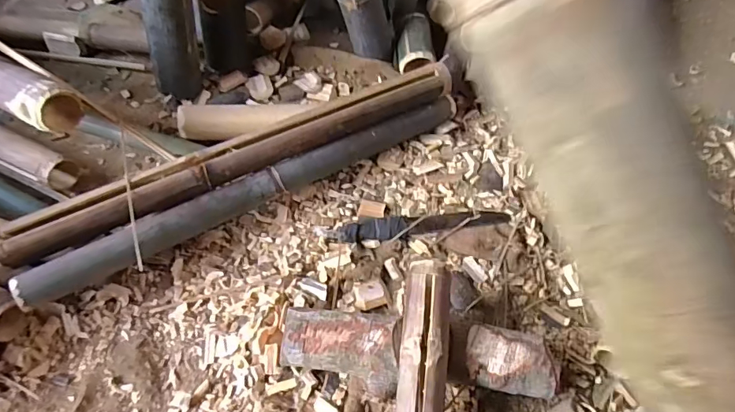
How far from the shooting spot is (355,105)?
69.8 centimetres

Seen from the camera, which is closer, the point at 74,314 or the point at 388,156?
the point at 74,314

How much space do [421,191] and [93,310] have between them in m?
0.477

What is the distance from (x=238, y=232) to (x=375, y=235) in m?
0.198

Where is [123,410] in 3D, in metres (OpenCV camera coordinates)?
(-0.283, 0.238, 0.557)

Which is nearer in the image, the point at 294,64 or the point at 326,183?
the point at 326,183

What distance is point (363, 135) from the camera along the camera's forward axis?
0.720 metres

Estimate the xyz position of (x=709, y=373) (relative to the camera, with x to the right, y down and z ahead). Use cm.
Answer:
(13.4, 6.5, 17.6)

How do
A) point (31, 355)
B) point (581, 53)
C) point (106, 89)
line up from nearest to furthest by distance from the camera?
point (581, 53) → point (31, 355) → point (106, 89)

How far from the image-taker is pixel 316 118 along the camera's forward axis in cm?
68.1

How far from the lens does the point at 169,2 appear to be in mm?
700

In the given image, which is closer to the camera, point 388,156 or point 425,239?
point 425,239

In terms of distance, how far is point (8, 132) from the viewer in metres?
0.711

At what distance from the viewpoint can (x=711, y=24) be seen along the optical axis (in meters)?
0.975

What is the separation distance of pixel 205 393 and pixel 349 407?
0.573 ft

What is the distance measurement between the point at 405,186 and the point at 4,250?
1.694 ft

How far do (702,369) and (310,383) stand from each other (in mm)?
467

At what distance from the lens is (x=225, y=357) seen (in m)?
0.593

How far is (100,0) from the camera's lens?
0.960m

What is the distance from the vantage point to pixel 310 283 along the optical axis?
637 mm

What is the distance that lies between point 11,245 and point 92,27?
46.6 centimetres

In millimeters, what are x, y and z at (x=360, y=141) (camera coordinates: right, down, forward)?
(-11, -100, 722)

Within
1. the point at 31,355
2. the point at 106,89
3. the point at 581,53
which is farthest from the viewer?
the point at 106,89
